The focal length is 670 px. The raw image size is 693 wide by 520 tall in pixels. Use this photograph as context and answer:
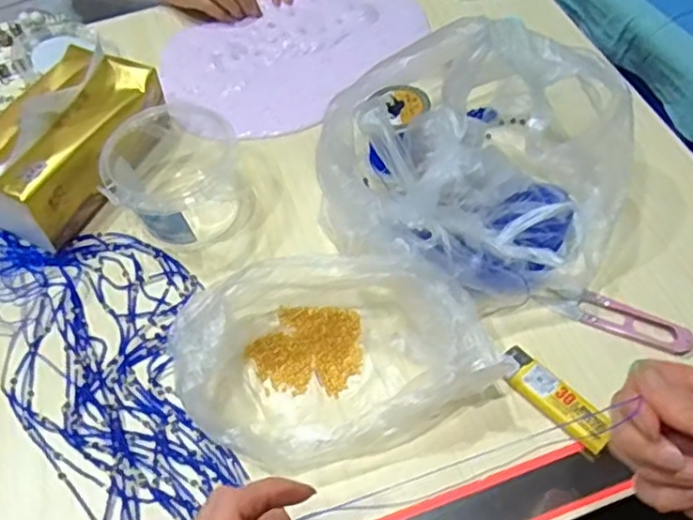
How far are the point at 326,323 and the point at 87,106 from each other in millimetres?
254

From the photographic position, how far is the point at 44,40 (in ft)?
2.072

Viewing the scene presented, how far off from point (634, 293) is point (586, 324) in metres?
0.044

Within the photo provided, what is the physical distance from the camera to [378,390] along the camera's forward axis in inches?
17.06

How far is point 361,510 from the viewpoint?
1.304ft

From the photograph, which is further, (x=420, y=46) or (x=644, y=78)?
(x=644, y=78)

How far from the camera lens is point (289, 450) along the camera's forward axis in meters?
0.409

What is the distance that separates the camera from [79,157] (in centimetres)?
49.4

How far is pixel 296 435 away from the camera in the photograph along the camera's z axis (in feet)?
1.359

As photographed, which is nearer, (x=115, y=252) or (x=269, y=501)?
(x=269, y=501)

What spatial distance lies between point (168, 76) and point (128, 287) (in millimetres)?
218

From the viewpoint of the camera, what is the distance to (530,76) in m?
0.441

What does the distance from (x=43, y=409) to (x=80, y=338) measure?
54mm

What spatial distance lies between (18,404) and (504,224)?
355mm

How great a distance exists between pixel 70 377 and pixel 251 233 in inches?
6.49

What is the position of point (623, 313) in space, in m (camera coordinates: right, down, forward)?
(0.188, 0.036, 0.457)

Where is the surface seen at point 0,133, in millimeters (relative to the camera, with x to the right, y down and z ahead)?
(-253, -92, 490)

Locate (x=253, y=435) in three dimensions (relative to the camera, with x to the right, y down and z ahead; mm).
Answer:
(-57, 106, 408)

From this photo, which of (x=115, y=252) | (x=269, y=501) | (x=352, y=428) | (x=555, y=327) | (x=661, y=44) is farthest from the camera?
(x=661, y=44)

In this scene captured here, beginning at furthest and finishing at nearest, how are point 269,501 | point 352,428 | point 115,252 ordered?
point 115,252 > point 352,428 > point 269,501

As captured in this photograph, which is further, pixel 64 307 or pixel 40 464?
pixel 64 307

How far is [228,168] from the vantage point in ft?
1.818

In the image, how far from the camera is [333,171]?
42.2 cm
